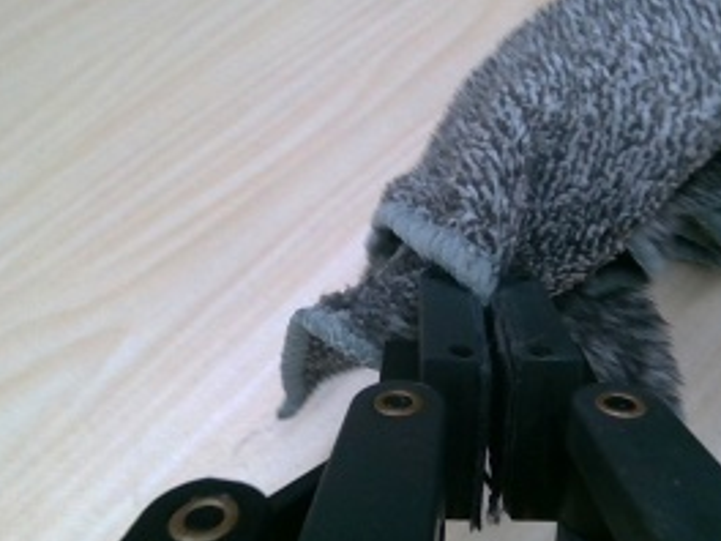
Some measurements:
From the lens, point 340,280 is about 0.190 metres away.
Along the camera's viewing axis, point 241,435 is 0.169 metres out.
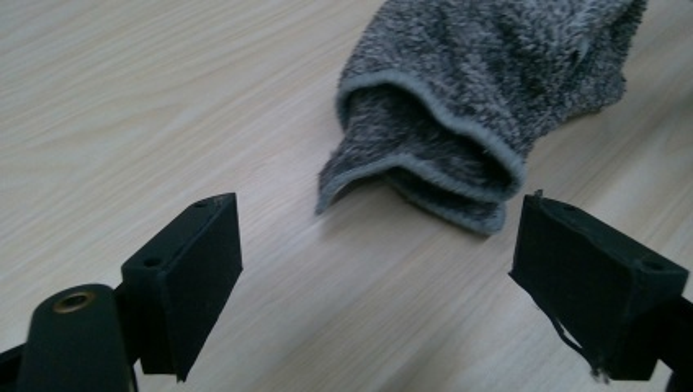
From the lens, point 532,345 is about 0.120 metres away.
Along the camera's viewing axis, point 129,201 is 0.153 metres out.
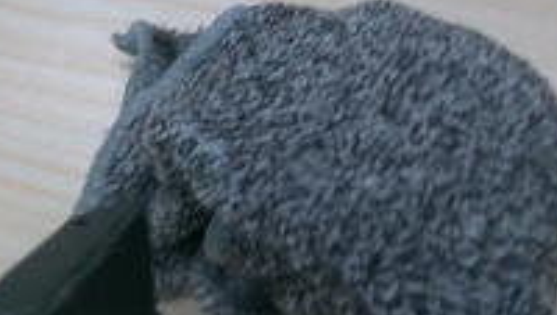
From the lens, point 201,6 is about 0.201 metres away.
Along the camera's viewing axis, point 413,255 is 0.094 metres out.
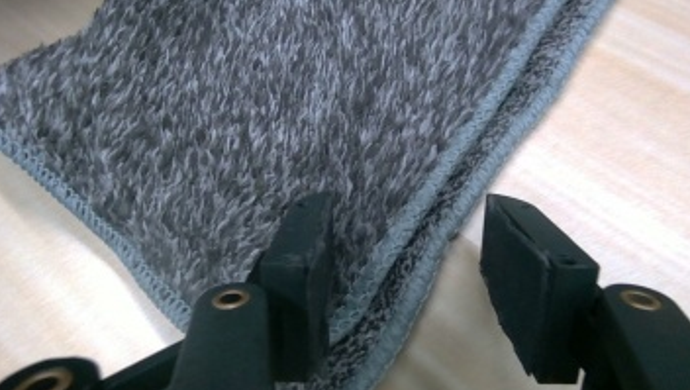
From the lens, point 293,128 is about 0.115 metres away.
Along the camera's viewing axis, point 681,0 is 0.140 metres out.
